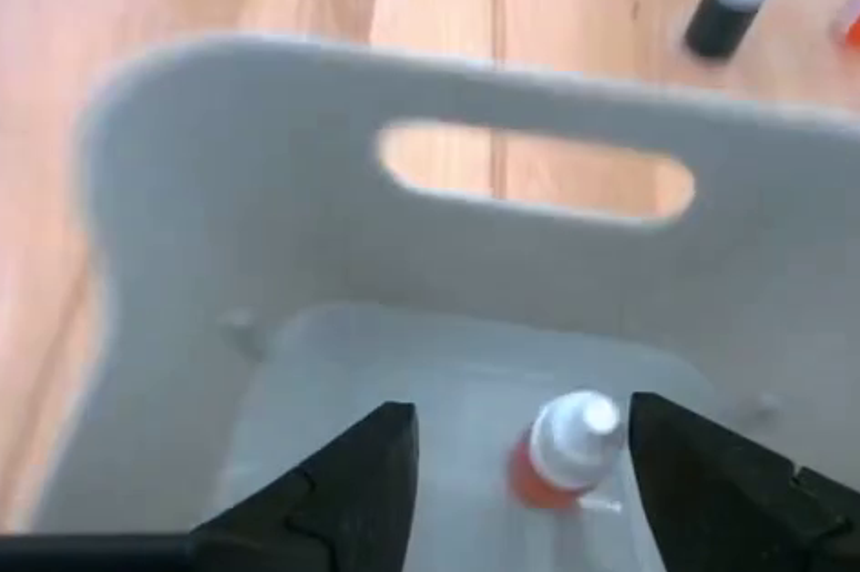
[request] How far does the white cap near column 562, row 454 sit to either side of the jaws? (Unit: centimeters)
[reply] 0.6 cm right
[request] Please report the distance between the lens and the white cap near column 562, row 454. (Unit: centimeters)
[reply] 10.4 cm
